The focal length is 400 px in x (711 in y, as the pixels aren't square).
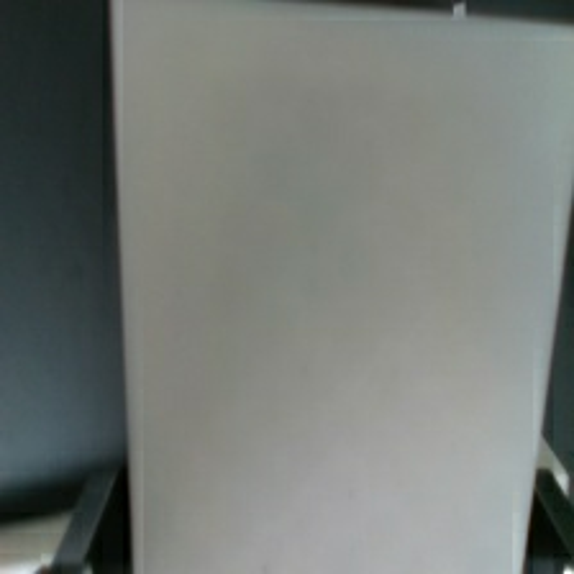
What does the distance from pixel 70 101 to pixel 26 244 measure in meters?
0.060

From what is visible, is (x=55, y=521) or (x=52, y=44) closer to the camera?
(x=52, y=44)

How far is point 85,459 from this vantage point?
28.1 cm

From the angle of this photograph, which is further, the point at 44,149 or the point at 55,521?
the point at 55,521

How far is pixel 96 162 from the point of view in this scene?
24.8 centimetres

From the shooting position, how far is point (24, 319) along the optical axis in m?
0.262

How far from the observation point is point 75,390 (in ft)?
0.891

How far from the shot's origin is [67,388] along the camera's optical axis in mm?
271

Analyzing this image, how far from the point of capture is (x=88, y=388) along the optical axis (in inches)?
10.70

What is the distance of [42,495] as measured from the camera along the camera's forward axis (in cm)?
28.3

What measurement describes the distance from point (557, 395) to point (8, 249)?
0.378m

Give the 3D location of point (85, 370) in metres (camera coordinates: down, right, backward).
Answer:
(0.033, -0.136, -0.269)

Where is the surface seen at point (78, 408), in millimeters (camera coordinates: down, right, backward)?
(48, -143, -274)

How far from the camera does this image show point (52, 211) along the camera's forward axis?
0.251 m

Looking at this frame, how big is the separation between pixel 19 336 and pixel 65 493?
0.227 ft

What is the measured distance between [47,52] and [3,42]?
0.025 metres

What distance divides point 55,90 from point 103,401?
0.115 metres

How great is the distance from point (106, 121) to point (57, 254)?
59 mm

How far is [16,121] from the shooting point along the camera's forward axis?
24.1cm

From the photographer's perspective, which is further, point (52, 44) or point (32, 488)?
point (32, 488)

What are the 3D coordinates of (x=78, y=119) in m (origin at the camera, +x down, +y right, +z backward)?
(-0.055, -0.127, -0.243)
